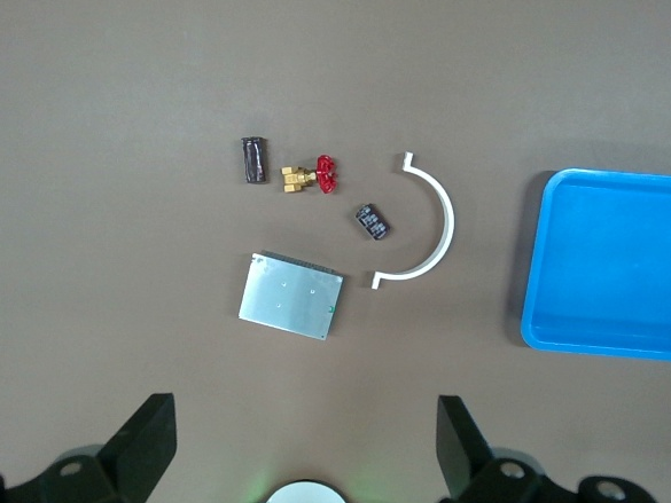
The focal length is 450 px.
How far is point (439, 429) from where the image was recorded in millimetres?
152

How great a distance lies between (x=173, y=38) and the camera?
0.61 m

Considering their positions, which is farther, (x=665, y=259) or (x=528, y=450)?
(x=528, y=450)

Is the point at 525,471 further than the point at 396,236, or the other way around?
the point at 396,236

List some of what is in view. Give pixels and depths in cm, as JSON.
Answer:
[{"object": "blue tray", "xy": [543, 248], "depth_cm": 62.2}, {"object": "capacitor", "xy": [255, 160], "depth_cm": 61.7}]

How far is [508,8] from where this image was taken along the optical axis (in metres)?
0.59

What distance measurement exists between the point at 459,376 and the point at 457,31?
502 millimetres

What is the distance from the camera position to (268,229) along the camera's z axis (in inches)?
25.72

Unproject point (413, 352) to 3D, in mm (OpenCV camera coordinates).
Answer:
(120, 155, 684)

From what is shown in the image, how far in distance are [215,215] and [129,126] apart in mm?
174

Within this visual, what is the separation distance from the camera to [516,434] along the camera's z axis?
0.71 meters

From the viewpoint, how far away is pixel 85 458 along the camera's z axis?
0.11 metres

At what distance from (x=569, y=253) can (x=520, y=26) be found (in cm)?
32.5

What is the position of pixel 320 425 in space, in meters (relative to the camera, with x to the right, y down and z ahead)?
(-0.024, 0.279, 0.709)

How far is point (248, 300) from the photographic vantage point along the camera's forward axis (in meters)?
0.63

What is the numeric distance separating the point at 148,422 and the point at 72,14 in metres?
0.68

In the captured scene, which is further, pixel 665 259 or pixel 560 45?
pixel 665 259

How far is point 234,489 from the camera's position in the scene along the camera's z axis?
0.73m
